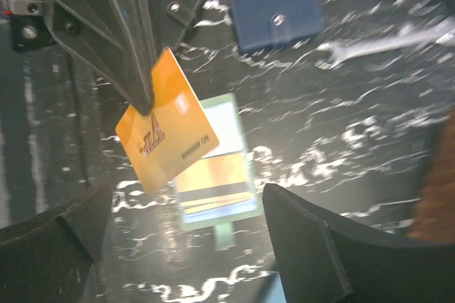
Q: In which direction and by how much should the end effector translate sideways to align with the blue wallet located at x=274, y=23? A rough figure will do. Tell me briefly.
A: Should be 0.11m right.
Q: is the gripper right of the tan-golden credit card located at x=167, y=138
(yes/no)
A: yes
Q: Give the along-axis distance from the fingertip plane to the blue wallet located at x=274, y=23. A rough figure will do. Answer in a sentence.
A: It's 0.26m.
